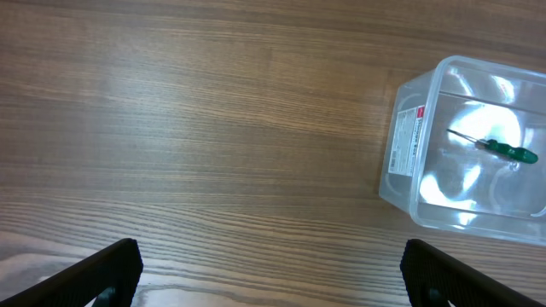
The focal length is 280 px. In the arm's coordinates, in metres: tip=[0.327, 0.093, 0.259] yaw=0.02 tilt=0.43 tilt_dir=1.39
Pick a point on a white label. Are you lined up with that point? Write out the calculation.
White label: at (410, 116)
Going straight down, the gripper lands at: (254, 171)
Error right in the image ~ 0.187 m
Error up in the image ~ 0.072 m
Image right, in the arm's axes = (cos(yaw), sin(yaw)) = (cos(0.02), sin(0.02)) = (1.000, 0.020)
Image up, in the arm's axes = (-sin(yaw), cos(yaw)) = (-0.020, 1.000)
Move = error right * image right + error up * image up = 0.187 * (1.000, 0.020) + 0.072 * (-0.020, 1.000) = (0.186, 0.076) m
Goal = tip + move = (0.327, 0.093) + (0.186, 0.076) = (0.513, 0.169) m
Distance to move = sqrt(0.186**2 + 0.076**2) = 0.201 m
Lined up (within 0.02 m)? 0.201 >= 0.02, so no
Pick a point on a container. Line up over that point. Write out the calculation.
Container: at (467, 191)
Going straight down, the gripper lands at: (254, 171)
Error right in the image ~ 0.311 m
Error up in the image ~ -0.030 m
Image right, in the arm's axes = (cos(yaw), sin(yaw)) = (cos(0.02), sin(0.02)) = (1.000, 0.020)
Image up, in the arm's axes = (-sin(yaw), cos(yaw)) = (-0.020, 1.000)
Move = error right * image right + error up * image up = 0.311 * (1.000, 0.020) + (-0.030) * (-0.020, 1.000) = (0.312, -0.024) m
Goal = tip + move = (0.327, 0.093) + (0.312, -0.024) = (0.639, 0.069) m
Distance to move = sqrt(0.312**2 + (-0.024)**2) = 0.313 m
Lined up to begin with (within 0.02 m)? 0.313 >= 0.02, so no
